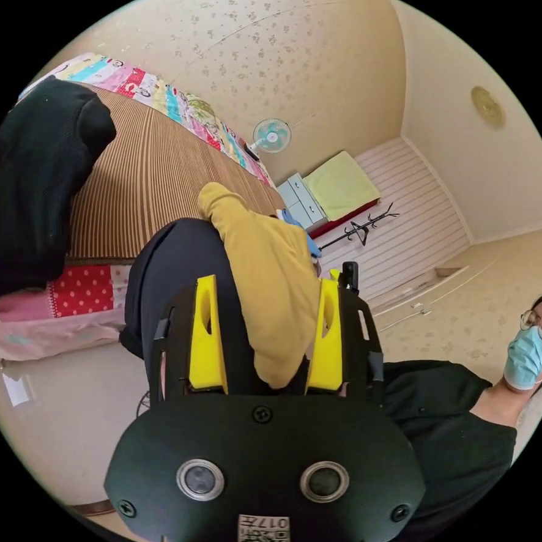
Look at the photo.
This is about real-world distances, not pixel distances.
Now find how far point (374,149) is from point (181,167). Tell me briefly.
3.94 m or so.

distance point (361,200) and point (416,278)
Answer in a sentence.
The distance is about 1.83 m.

Camera distance of point (416,278)? Answer in a sentence.
It's about 2.63 m away.

How far does point (413,216) lie from the point of view of this shot? Tell me briefly.
About 2.56 m from the camera.

What distance separates point (363,158) from the camera? Answer in a sentence.
It's about 2.88 m away.

Range to point (353,154)? Tell me briefly.
Roughly 2.87 m from the viewpoint.

